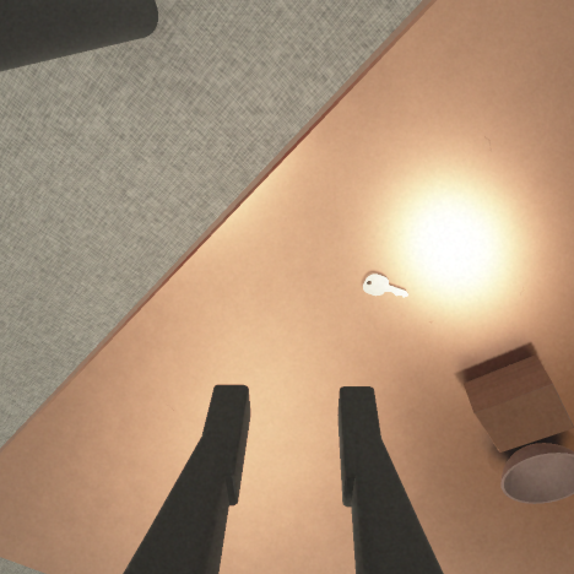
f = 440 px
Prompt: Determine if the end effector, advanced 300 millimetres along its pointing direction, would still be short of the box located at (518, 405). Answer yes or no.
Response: No

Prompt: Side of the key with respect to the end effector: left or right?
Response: Right

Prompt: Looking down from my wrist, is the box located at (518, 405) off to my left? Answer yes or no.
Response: No

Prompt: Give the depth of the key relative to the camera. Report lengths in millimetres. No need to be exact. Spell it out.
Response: Three hundred fifty-nine millimetres

